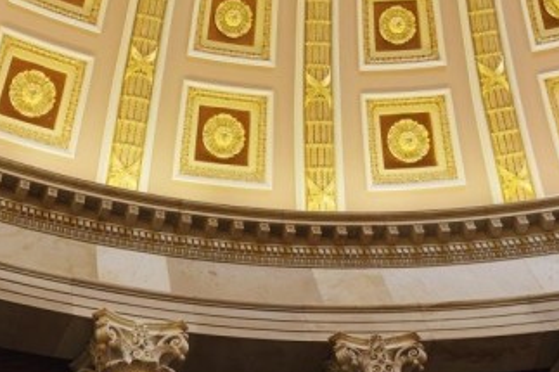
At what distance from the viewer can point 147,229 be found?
11432 millimetres

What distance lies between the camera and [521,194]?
13881mm

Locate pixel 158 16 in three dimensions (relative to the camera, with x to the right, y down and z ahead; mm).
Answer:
(-1710, -2406, 13744)

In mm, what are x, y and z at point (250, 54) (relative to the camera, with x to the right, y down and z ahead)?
(-430, -1913, 14268)

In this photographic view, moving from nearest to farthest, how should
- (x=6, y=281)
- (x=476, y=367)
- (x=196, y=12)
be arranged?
1. (x=6, y=281)
2. (x=476, y=367)
3. (x=196, y=12)

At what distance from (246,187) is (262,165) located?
46 cm

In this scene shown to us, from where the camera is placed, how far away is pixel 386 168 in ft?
46.3

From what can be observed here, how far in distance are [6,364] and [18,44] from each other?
15.0 feet

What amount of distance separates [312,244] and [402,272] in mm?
1125

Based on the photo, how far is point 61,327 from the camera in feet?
33.5

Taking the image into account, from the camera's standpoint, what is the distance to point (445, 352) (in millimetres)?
11648

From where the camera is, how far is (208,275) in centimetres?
1145

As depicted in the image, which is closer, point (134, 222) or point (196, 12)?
point (134, 222)

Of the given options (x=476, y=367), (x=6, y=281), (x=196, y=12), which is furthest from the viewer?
(x=196, y=12)

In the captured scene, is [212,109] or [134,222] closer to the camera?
[134,222]

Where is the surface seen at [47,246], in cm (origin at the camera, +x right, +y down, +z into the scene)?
(-256, 67, 1065)

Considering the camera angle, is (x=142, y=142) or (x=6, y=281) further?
(x=142, y=142)

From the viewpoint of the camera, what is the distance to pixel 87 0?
1345cm

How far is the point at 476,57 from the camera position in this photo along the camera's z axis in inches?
585

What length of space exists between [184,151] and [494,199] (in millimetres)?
4271

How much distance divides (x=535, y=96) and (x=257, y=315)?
6042mm

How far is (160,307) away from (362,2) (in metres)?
6.48

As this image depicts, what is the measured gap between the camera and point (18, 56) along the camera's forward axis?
12.7 meters
